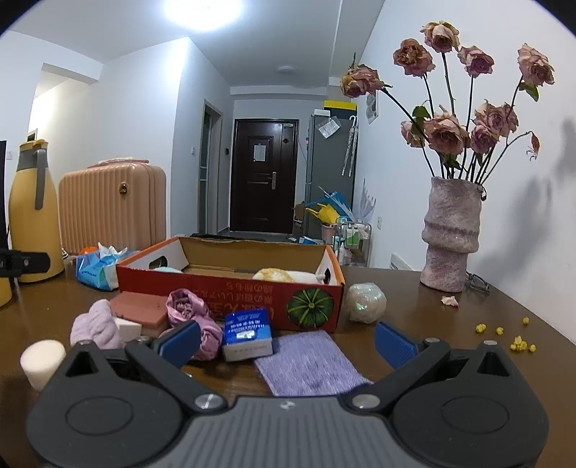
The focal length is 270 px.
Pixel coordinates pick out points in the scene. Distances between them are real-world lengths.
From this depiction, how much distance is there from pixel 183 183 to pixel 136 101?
47.43 inches

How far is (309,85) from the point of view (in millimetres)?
3798

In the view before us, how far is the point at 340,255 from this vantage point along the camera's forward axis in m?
2.099

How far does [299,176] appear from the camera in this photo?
15.148 feet

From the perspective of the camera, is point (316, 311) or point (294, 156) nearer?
point (316, 311)

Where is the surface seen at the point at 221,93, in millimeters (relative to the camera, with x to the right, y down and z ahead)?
(-1082, -2663, 3601)

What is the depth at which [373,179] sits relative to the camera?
208.5 cm

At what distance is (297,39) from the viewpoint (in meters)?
2.328

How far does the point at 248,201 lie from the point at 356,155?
2505 millimetres

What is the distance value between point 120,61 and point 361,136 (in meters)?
3.159

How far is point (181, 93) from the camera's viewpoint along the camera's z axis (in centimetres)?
238.6

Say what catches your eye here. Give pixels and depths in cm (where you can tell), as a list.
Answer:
- vase (452, 234): 46.8 cm
- shiny pink scrunchie (194, 316)
- small blue packet (247, 334): 27.3 cm
- flat purple cloth (310, 363): 22.6 cm

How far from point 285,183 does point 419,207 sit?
3.741m

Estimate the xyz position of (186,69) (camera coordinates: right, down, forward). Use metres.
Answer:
(-1.170, -2.170, 2.327)

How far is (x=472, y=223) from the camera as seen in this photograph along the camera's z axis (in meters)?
0.449

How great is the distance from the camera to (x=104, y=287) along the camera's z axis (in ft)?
1.316

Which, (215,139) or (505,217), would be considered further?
(215,139)

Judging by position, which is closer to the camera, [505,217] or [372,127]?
[505,217]
